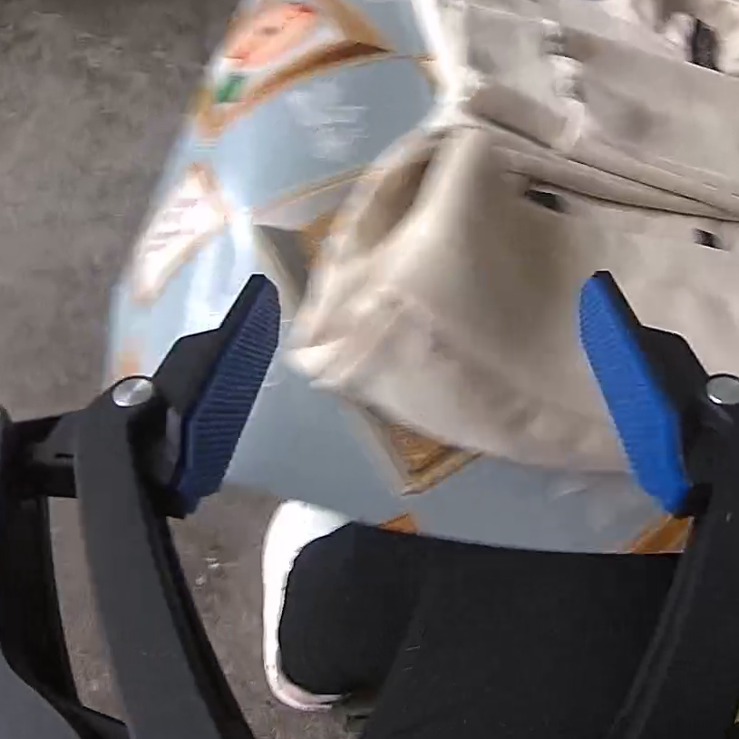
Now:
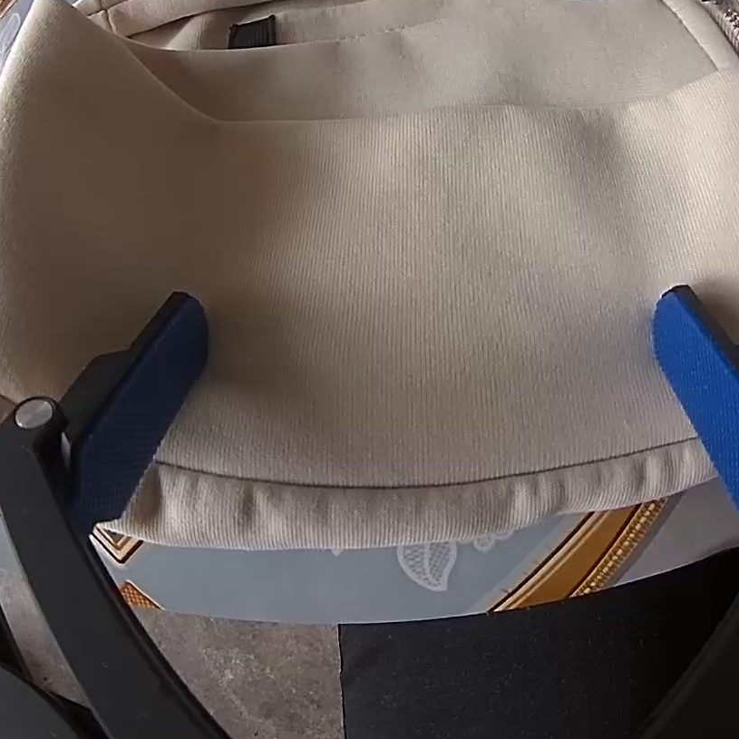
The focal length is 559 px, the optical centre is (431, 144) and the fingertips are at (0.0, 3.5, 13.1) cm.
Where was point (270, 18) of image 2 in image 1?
[552, 194]
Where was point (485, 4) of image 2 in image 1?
[665, 233]
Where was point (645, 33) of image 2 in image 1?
[737, 271]
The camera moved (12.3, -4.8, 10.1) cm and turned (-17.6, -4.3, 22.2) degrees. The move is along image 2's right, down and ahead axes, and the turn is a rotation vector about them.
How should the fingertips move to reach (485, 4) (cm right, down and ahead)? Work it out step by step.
Match in image 1: (665, 233)
Lens distortion: too large to triangulate
Estimated depth: about 16.6 cm
Right of the camera: about 1.7 cm
Down from the camera: about -4.3 cm
Offset = (right, down, depth) - fingertips = (1.7, -4.3, 16.6) - (0.0, 3.5, 13.1) = (1.7, -7.8, 3.5) cm
Is that point where the fingertips would close? no
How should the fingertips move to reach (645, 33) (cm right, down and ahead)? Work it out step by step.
Match in image 1: (737, 271)
Lens distortion: too large to triangulate
Estimated depth: about 15.2 cm
Right of the camera: about 6.2 cm
Down from the camera: about -3.3 cm
Offset = (right, down, depth) - fingertips = (6.2, -3.3, 15.2) - (0.0, 3.5, 13.1) = (6.2, -6.8, 2.1) cm
Is that point where the fingertips would close? no
